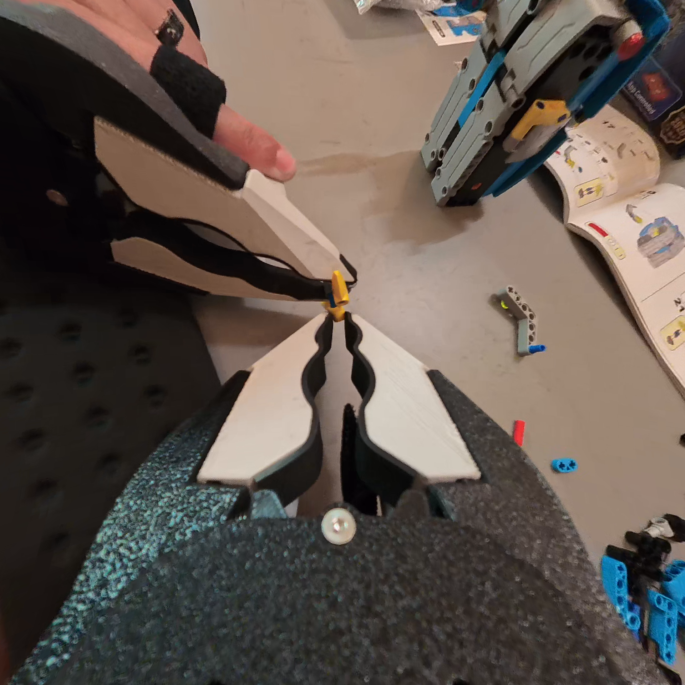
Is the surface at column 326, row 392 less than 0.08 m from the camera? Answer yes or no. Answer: No
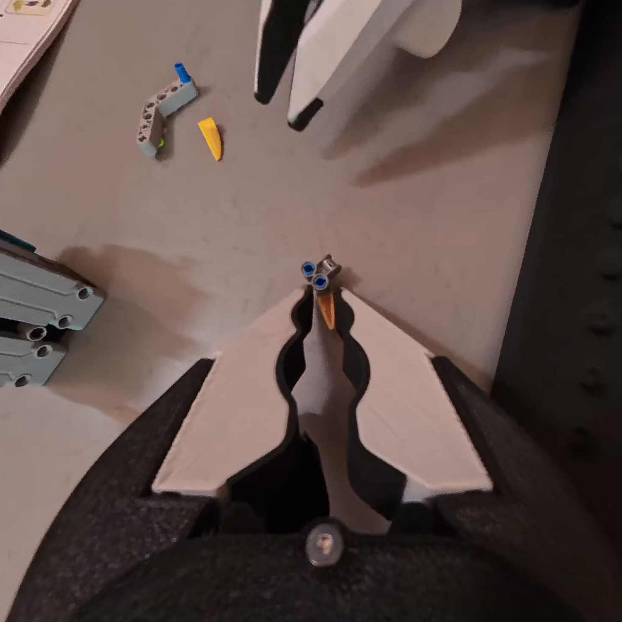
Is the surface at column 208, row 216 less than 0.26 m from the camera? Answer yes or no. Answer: Yes
